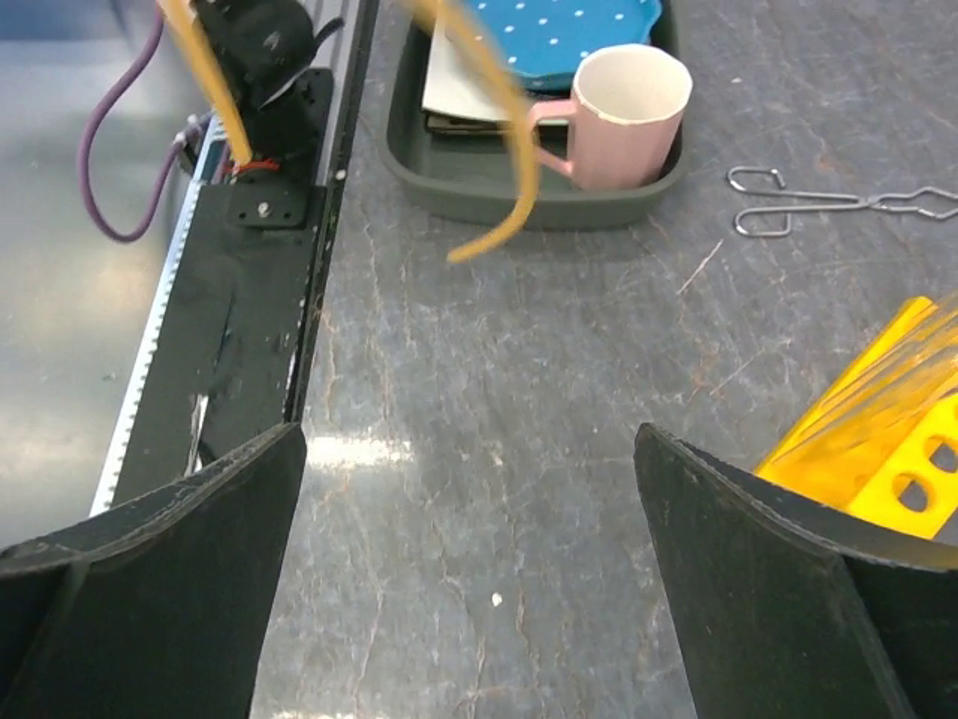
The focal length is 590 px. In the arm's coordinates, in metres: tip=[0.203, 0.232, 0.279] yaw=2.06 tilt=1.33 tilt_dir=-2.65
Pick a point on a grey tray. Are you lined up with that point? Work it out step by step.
Grey tray: at (454, 165)
Going straight down, the gripper lands at: (476, 574)
Gap right in the picture ≈ -0.019 m
Gap up in the picture ≈ 0.354 m
Picture right, in the arm's axes = (cos(yaw), sin(yaw)) = (cos(2.06), sin(2.06)) = (-0.470, 0.883)
Picture up, in the arm's axes = (-sin(yaw), cos(yaw)) = (-0.883, -0.470)
Move = gap right × picture right + gap up × picture up = -0.019 × (-0.470, 0.883) + 0.354 × (-0.883, -0.470) = (-0.304, -0.183) m
New position = tip + move = (0.203, 0.232) + (-0.304, -0.183) = (-0.101, 0.049) m
Distance to move = √((-0.304)² + (-0.183)²) = 0.355 m
Lined up (within 0.02 m)? 0.355 ≥ 0.02, so no
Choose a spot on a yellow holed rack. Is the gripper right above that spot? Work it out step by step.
Yellow holed rack: at (865, 442)
Going straight down, the gripper lands at: (476, 574)
Gap right in the picture ≈ 0.237 m
Gap up in the picture ≈ 0.065 m
Picture right, in the arm's axes = (cos(yaw), sin(yaw)) = (cos(2.06), sin(2.06)) = (-0.470, 0.883)
Picture up, in the arm's axes = (-sin(yaw), cos(yaw)) = (-0.883, -0.470)
Move = gap right × picture right + gap up × picture up = 0.237 × (-0.470, 0.883) + 0.065 × (-0.883, -0.470) = (-0.169, 0.179) m
New position = tip + move = (0.203, 0.232) + (-0.169, 0.179) = (0.034, 0.411) m
Distance to move = √((-0.169)² + 0.179²) = 0.246 m
Lined up (within 0.02 m)? 0.246 ≥ 0.02, so no
